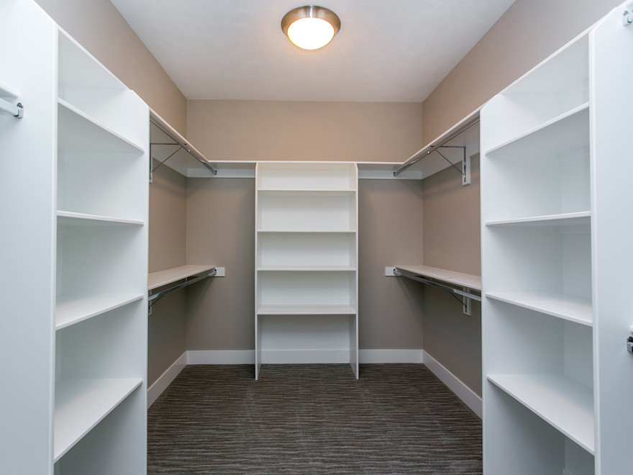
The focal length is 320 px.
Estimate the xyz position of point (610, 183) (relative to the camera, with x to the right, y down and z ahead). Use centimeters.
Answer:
(85, -16, 97)

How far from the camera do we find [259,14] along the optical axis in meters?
1.84

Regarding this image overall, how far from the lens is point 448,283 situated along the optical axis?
8.26 feet

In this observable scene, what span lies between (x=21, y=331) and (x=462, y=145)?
8.02 feet

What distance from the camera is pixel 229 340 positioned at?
9.78ft

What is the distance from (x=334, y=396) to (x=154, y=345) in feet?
4.49

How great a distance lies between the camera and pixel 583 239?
1.39 m

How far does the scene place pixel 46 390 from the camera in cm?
87

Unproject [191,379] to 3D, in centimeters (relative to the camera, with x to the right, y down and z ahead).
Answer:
(-104, 118, 263)

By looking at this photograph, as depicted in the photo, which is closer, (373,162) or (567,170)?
(567,170)

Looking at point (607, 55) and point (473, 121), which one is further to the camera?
point (473, 121)

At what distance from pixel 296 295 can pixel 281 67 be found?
1908 millimetres

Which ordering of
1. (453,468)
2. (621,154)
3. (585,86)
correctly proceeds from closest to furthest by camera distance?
(621,154)
(585,86)
(453,468)

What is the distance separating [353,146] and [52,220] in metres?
2.56

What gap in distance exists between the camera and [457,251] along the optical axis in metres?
2.45

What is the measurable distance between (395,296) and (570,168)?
1880mm

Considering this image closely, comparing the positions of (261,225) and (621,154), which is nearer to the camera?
(621,154)

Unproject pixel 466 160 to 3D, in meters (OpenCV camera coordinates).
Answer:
(1.04, -0.54, 2.29)

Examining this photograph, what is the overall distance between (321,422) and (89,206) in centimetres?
181

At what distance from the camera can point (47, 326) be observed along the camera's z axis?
868 mm

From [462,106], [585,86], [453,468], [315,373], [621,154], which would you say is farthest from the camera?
[315,373]

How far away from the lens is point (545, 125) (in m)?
1.15

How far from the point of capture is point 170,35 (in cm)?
202
